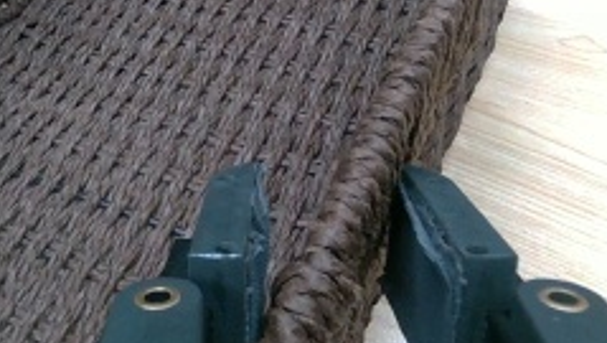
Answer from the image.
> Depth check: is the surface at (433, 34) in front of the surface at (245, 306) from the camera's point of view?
Nope
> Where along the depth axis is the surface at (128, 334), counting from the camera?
6.2 centimeters
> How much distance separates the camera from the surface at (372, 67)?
23.8 centimeters
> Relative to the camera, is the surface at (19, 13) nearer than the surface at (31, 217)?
Nope
